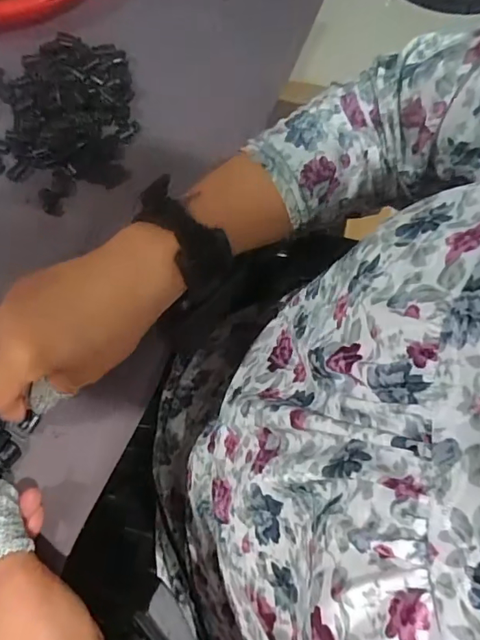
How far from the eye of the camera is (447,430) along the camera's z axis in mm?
191

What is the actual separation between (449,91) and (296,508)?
9.04 inches

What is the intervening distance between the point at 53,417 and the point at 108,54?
31.3 centimetres

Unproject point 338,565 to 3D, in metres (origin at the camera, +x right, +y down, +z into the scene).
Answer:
(0.037, 0.096, 0.196)

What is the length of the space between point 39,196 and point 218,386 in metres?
0.22

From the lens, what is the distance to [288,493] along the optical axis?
9.88 inches

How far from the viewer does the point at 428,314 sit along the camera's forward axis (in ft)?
0.67

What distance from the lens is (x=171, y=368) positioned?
43.2 centimetres

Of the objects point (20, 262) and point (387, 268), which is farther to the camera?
point (20, 262)

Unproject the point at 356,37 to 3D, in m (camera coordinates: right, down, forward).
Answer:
(0.302, -0.752, 1.304)

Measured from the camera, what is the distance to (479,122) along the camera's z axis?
26.1 cm

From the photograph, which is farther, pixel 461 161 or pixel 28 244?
pixel 28 244

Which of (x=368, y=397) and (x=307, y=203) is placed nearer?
(x=368, y=397)

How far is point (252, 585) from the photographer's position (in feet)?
0.87

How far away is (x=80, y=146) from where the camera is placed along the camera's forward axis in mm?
371

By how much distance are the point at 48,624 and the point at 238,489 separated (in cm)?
11.8

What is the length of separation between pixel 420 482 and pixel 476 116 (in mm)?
187

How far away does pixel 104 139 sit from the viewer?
37.8cm

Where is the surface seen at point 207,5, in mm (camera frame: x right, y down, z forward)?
(-43, -404, 601)

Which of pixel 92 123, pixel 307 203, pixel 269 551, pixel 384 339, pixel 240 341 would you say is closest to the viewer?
pixel 384 339

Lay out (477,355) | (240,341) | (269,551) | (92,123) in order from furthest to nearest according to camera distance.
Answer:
(240,341)
(92,123)
(269,551)
(477,355)

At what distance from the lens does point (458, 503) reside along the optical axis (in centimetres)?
17.8

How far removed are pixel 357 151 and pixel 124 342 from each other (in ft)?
0.60
